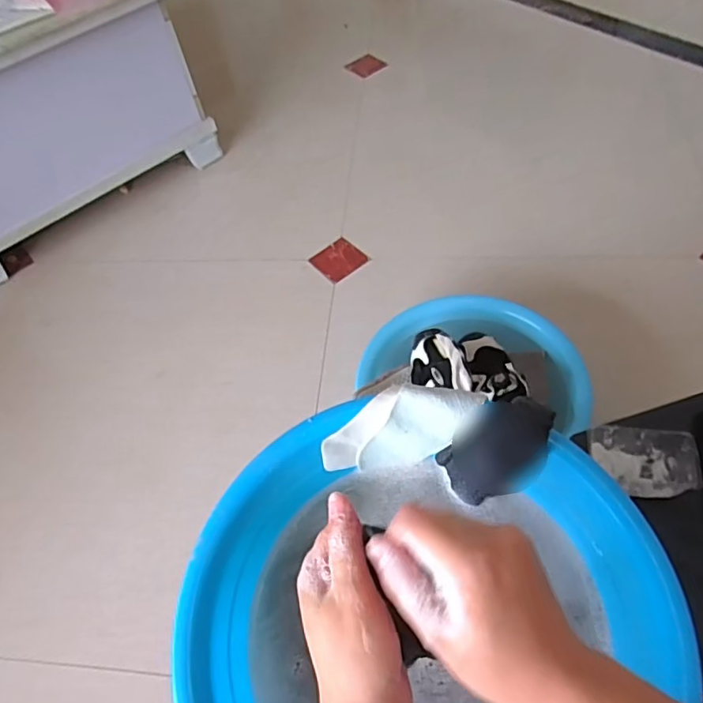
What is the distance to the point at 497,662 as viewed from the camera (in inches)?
10.46

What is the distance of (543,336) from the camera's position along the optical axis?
85.8cm

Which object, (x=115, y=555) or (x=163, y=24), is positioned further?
(x=163, y=24)

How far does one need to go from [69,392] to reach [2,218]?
437mm

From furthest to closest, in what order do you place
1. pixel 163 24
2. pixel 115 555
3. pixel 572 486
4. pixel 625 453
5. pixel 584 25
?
pixel 584 25, pixel 163 24, pixel 115 555, pixel 625 453, pixel 572 486

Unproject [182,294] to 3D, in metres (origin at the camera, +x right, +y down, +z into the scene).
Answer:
(-0.363, -0.123, 1.199)

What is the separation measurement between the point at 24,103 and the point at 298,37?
0.909 meters

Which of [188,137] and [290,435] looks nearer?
[290,435]

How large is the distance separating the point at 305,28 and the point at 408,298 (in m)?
1.109

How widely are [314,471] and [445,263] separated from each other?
0.722m

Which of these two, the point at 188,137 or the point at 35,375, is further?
the point at 188,137

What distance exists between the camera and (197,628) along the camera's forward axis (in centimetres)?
42.7

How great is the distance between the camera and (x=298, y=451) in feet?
1.639

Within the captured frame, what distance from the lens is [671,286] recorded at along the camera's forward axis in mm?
1035

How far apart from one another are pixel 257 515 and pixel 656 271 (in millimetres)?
919

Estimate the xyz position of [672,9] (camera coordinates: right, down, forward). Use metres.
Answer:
(1.077, -1.146, 1.867)

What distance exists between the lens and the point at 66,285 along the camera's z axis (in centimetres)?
124.6

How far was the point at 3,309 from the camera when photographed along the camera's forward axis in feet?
3.977

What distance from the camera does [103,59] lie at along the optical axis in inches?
44.65

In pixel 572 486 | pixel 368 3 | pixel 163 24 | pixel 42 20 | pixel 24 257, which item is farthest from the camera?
pixel 368 3

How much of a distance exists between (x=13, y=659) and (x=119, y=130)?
1029 mm

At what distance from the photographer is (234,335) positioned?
111.8cm

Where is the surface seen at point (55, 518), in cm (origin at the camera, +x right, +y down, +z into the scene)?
(-48.5, 27.4, 91.3)
